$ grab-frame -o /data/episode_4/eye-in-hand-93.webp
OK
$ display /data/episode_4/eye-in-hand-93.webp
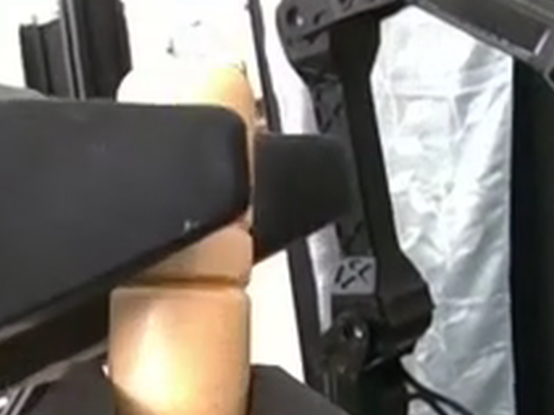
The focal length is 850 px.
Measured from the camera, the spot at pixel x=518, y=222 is 2.270 m away.
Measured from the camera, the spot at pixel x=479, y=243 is 2.191 m away.
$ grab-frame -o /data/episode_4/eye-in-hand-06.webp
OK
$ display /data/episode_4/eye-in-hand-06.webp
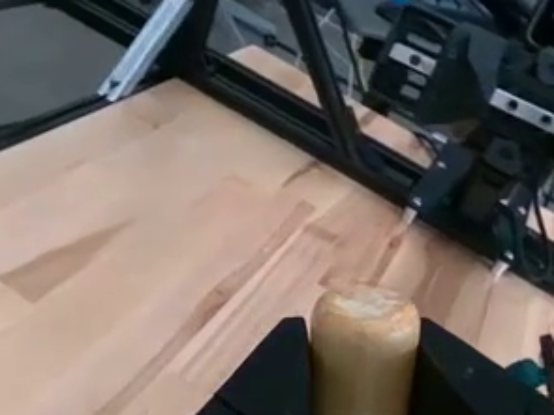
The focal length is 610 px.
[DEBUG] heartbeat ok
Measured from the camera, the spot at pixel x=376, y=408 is 0.090 m away.
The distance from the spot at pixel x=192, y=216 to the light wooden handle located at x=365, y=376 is 0.443 m.
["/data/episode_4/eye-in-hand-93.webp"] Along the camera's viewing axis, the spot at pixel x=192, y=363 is 0.092 m out.
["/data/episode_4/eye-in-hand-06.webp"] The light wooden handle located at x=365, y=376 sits 0.088 m from the camera.
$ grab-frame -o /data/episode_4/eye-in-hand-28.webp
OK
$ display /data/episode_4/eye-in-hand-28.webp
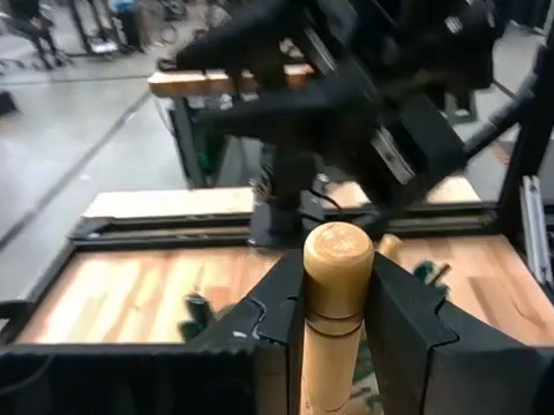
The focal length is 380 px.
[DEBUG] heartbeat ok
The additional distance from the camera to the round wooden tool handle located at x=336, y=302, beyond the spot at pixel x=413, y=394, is 0.025 m.
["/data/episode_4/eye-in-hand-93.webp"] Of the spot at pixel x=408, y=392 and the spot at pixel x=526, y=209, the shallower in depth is the spot at pixel x=408, y=392.
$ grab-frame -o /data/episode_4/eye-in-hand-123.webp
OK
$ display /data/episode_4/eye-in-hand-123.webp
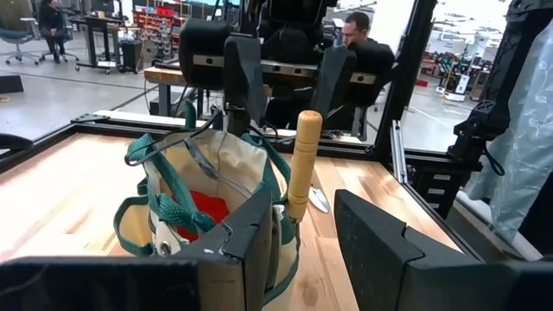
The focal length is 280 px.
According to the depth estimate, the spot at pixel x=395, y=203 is 0.528 m from the camera.
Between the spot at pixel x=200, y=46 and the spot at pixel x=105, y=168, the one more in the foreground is the spot at pixel x=200, y=46.
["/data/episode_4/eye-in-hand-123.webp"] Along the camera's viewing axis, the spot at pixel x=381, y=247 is 0.067 m out.
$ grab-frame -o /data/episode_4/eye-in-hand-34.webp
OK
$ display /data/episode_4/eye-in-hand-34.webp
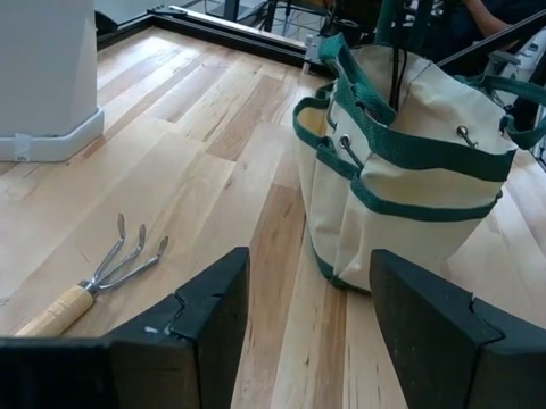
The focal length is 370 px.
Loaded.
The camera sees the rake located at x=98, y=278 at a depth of 0.249 m.
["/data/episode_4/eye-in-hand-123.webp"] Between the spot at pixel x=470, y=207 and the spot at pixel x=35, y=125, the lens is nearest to the spot at pixel x=470, y=207.
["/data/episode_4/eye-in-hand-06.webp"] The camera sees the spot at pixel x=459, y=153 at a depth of 0.649 m.
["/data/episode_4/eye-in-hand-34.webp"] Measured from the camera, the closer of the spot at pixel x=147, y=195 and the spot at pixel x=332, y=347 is the spot at pixel x=332, y=347.
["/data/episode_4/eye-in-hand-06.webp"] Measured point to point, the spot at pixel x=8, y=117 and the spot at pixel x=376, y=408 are 0.534 m apart.
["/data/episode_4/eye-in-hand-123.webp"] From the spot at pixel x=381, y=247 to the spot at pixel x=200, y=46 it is 0.226 m.
